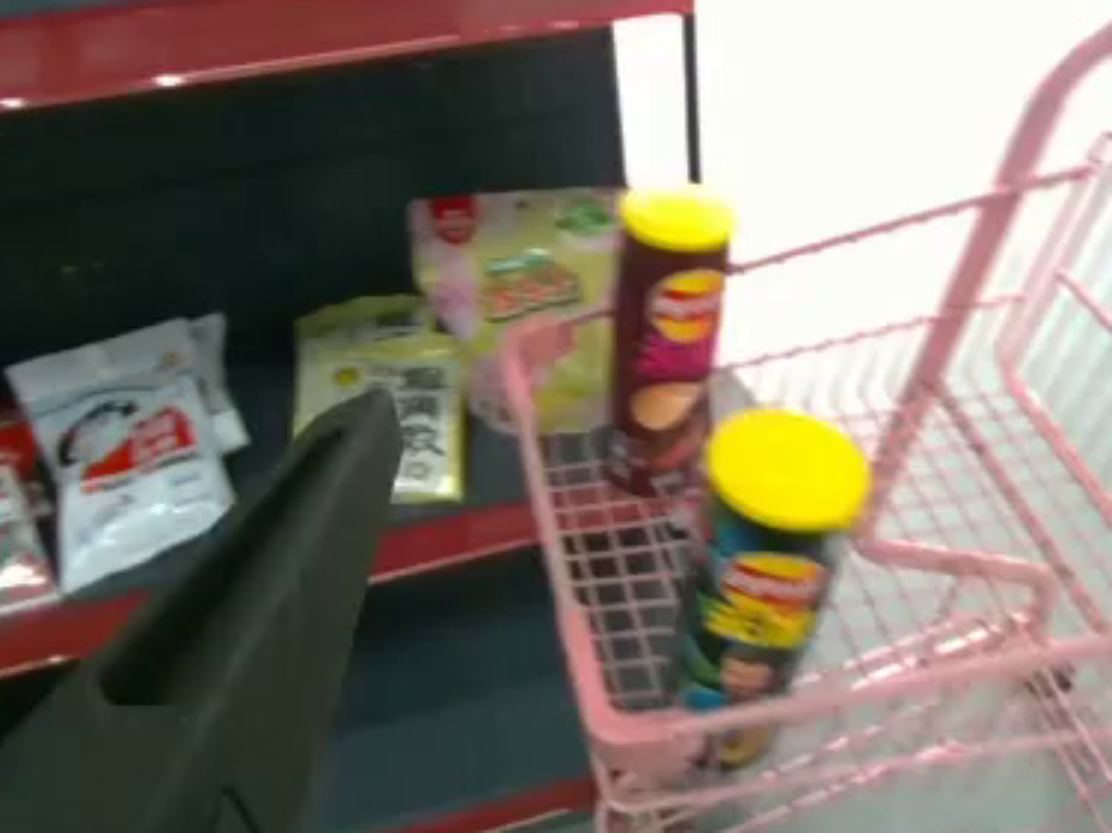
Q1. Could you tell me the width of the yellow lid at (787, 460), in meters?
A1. 0.063 meters

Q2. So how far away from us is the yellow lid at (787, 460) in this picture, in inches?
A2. 15.4 inches

